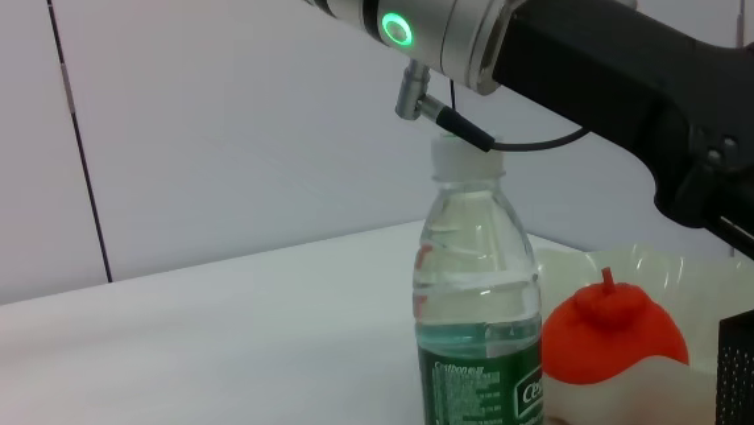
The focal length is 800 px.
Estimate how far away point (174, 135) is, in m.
0.80
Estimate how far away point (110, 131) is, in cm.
77.8
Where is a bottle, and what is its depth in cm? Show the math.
Location: (476, 279)
Edge pixels: (417, 325), (540, 318)
Size in the image = sqrt((540 - 417)^2 + (325 - 318)^2) = 123 px
Actual size: about 5.6 cm
Distance = focal length * actual size / size in the image = 800 * 5.6 / 123 = 36.4 cm
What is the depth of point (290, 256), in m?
0.84
